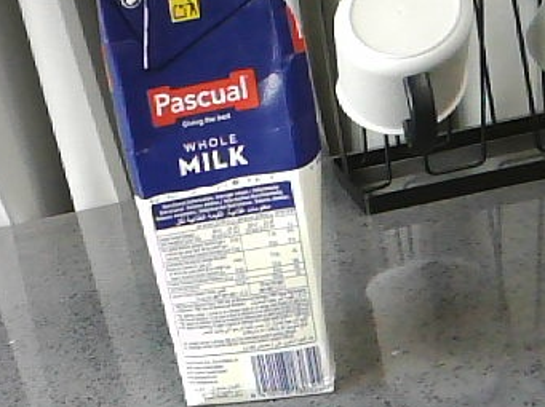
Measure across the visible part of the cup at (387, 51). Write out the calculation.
Physical span ≈ 8.7 cm
Edge pixels: (336, 46), (466, 61)
Apparent span = √((466 − 336)² + (61 − 46)²) = 131 px
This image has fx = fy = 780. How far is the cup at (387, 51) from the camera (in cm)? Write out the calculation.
Depth = focal length × physical span ÷ apparent span = 780 × 8.7 ÷ 131 = 51.8 cm
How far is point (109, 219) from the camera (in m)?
0.741
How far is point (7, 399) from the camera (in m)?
0.441
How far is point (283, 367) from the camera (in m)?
0.365
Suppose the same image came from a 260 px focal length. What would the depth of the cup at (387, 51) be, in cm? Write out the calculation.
Depth = focal length × physical span ÷ apparent span = 260 × 8.7 ÷ 131 = 17.3 cm
